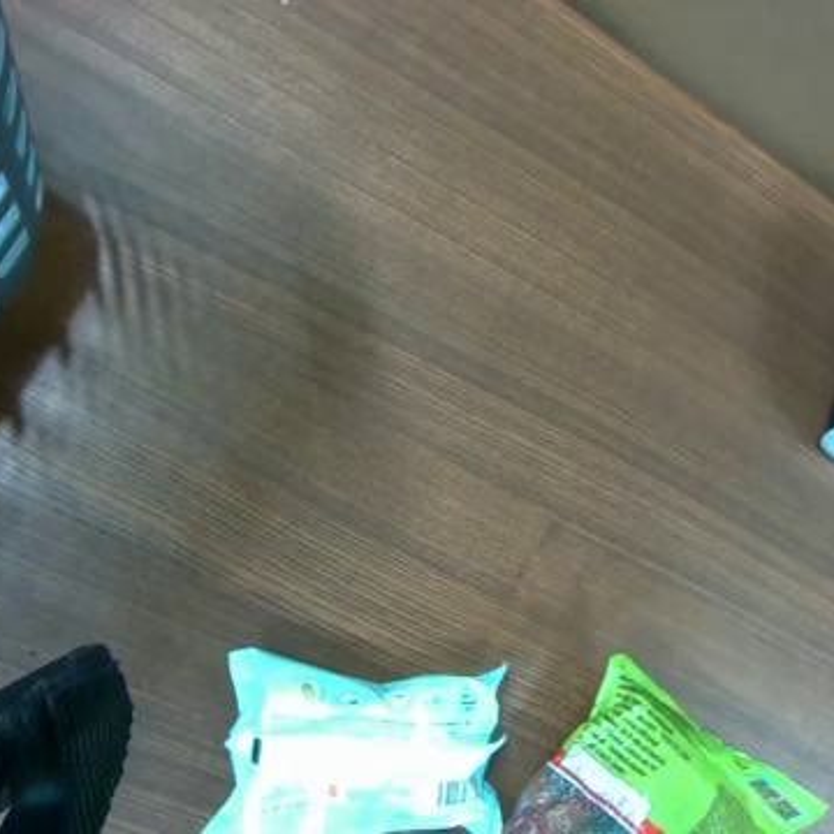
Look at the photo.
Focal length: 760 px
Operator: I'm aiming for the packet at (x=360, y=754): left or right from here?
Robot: left
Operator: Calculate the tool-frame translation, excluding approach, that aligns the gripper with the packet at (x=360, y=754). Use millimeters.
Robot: left by 60 mm; down by 190 mm
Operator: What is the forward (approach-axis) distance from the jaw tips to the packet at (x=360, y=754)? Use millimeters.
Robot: 148 mm
